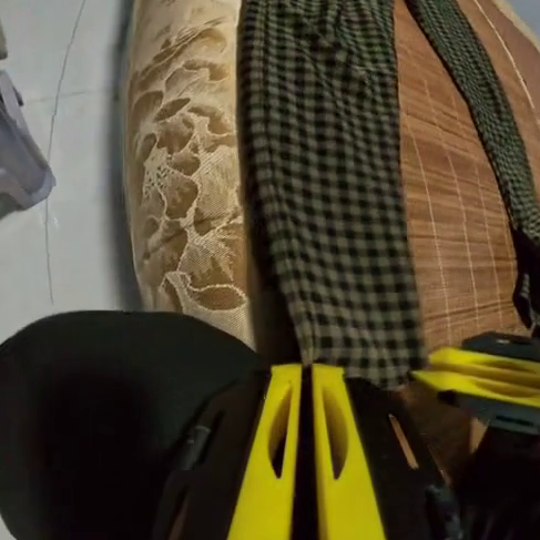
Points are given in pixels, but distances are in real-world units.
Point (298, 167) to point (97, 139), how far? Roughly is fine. 35 inches
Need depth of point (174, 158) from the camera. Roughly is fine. 12 inches
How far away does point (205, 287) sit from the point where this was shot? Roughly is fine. 11 inches
